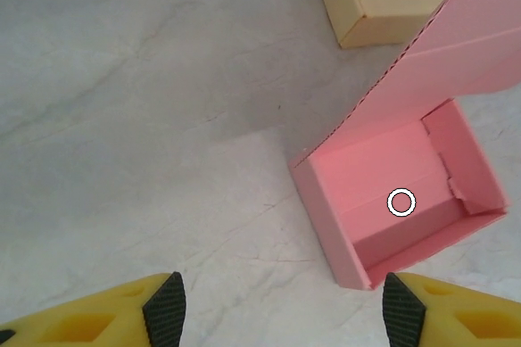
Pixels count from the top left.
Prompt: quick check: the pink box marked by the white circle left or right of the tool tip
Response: Right, judging by the image.

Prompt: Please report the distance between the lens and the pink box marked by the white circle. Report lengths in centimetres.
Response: That's 30.0 cm.

